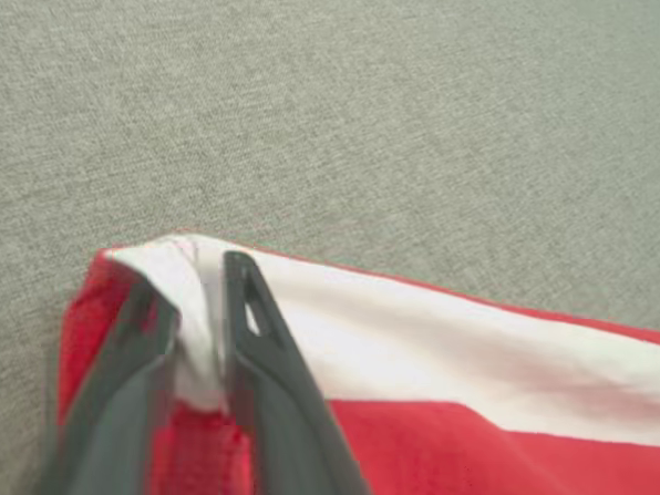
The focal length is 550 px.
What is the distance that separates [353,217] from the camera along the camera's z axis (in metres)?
0.171

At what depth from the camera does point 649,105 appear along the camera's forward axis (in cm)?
32.2

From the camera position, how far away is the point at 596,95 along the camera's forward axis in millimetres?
293

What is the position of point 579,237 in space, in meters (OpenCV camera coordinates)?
(0.090, -0.004, 0.230)

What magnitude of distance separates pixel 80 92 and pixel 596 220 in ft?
0.657

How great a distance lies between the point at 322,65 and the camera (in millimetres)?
197

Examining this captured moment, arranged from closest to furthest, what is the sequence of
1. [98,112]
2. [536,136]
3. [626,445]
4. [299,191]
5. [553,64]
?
[98,112], [299,191], [626,445], [536,136], [553,64]

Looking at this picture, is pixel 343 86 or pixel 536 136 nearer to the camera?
pixel 343 86

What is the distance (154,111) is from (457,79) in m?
0.136

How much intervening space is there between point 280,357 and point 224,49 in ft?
0.423

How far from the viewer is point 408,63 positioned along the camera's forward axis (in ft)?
0.735

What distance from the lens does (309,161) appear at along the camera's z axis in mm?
172

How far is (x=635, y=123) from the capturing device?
301 millimetres

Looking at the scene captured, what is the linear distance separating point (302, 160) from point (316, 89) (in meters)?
0.033

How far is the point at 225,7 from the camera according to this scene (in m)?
0.187

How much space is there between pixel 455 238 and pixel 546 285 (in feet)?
0.124

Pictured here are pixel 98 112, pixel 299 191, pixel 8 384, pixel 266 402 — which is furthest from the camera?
pixel 299 191

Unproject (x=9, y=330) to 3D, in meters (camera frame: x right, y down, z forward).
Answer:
(-0.067, 0.018, 0.103)

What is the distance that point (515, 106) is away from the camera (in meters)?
0.249

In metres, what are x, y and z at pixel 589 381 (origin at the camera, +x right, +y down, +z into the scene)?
(0.072, 0.038, 0.177)

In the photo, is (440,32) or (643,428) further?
(440,32)

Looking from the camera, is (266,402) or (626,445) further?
(626,445)

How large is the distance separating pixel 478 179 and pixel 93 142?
13.8 centimetres
